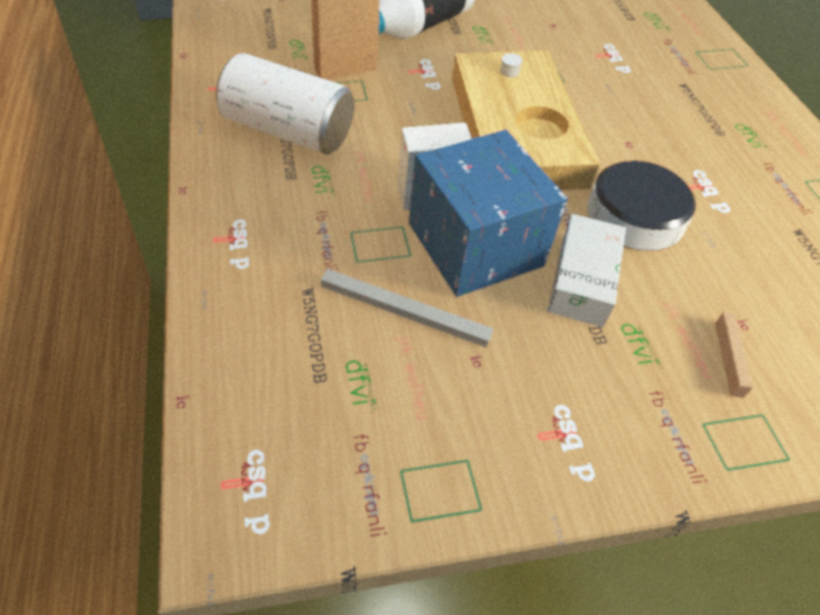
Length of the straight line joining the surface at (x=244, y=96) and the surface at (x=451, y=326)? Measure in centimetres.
30
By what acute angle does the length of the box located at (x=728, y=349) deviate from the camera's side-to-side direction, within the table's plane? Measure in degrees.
83
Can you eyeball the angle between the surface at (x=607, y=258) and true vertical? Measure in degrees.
90
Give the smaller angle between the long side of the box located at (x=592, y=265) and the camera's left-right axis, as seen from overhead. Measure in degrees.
73
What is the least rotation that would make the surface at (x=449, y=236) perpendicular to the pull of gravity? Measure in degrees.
90
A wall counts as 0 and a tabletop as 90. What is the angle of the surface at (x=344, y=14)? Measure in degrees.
0
